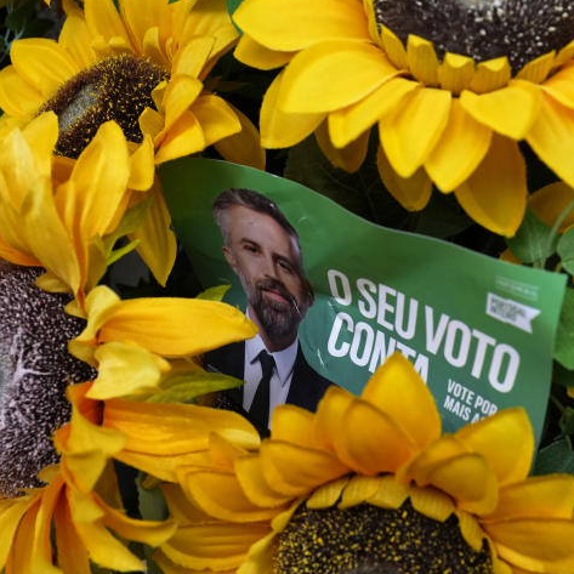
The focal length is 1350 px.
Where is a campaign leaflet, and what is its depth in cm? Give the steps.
Location: (363, 296)
Endpoints: (170, 212), (549, 373)
Size in the image = √((549 − 170)² + (373 − 212)²) = 412 px
True size ≈ 19.6 cm
Depth = focal length × true size / size in the image = 1350 × 19.6 / 412 = 64.2 cm
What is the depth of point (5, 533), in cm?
65.4
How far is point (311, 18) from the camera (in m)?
0.62
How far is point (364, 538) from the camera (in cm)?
65.1
